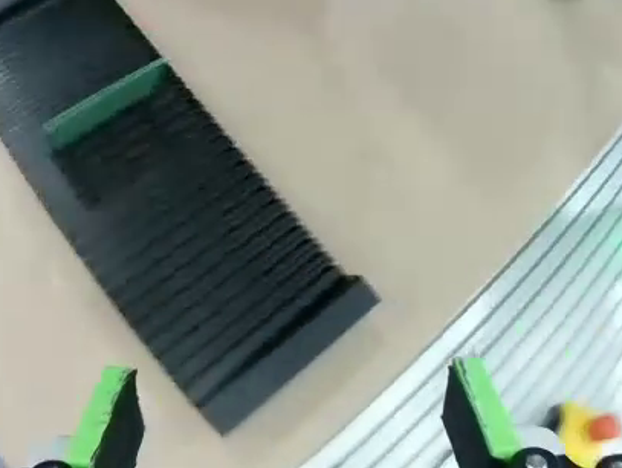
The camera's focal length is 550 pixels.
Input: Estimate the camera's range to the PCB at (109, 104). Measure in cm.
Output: 44.8 centimetres
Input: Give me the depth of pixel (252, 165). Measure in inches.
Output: 19.9 inches
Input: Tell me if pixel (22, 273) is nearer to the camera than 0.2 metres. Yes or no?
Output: no
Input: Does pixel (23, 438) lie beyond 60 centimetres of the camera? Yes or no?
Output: no
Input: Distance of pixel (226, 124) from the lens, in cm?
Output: 53.9 centimetres
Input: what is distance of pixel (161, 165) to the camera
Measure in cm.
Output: 48.3 centimetres
